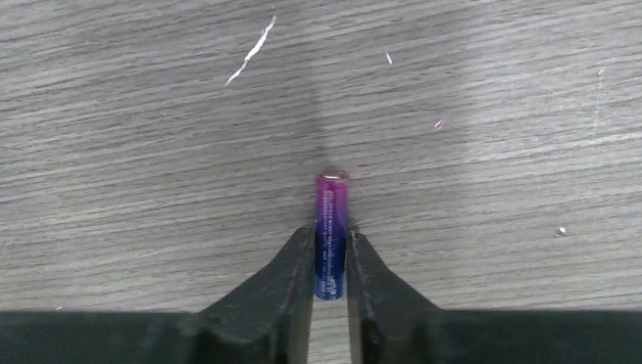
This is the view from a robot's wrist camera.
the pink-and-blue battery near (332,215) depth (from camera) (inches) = 6
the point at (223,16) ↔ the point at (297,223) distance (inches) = 3
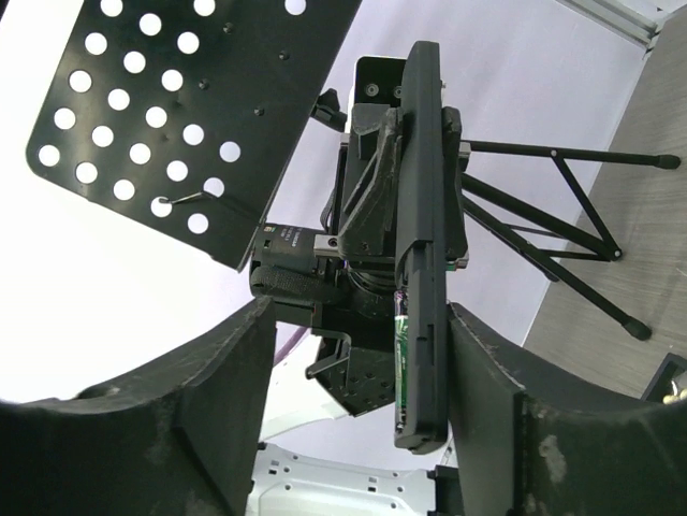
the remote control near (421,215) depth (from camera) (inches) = 6
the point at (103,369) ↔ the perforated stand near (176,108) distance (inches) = 19
